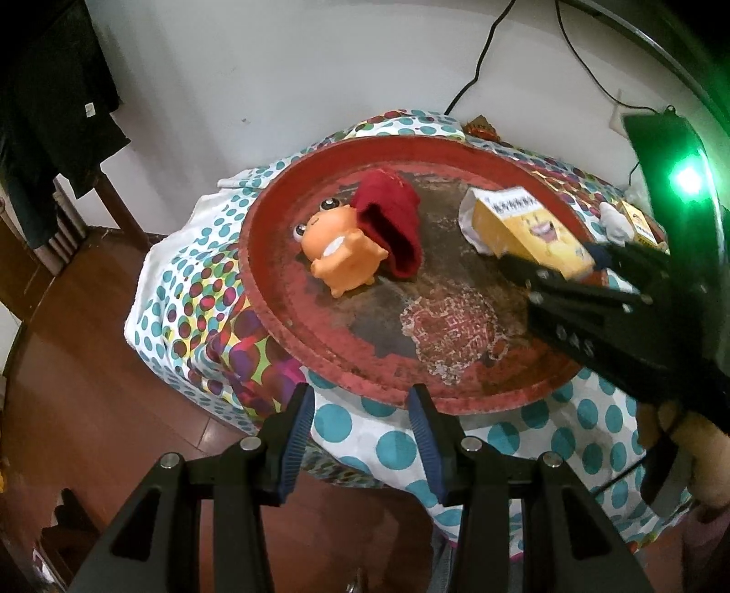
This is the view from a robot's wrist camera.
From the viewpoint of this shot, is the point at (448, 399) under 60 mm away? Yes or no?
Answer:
No.
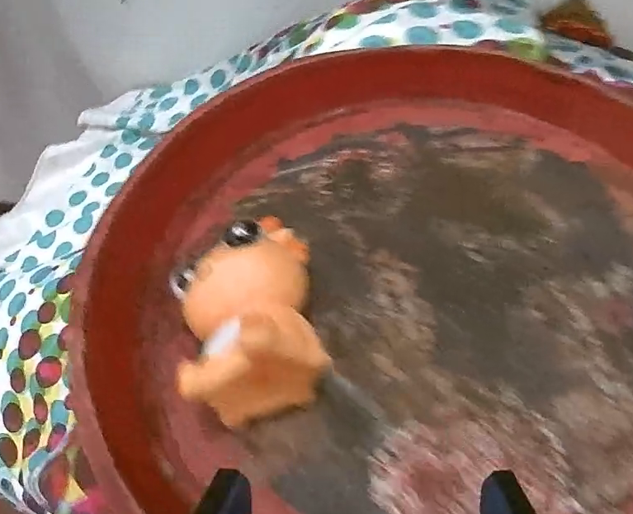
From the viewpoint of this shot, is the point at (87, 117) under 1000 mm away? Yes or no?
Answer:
Yes.
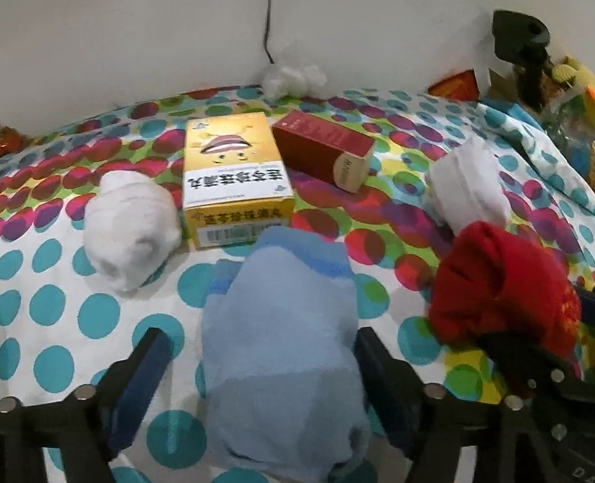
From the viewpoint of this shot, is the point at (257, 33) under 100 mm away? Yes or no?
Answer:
No.
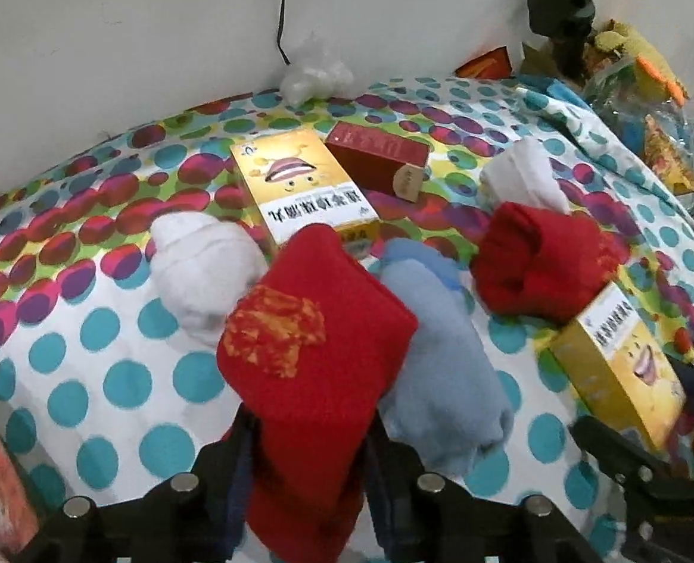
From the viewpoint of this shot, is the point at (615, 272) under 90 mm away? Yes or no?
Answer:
No.
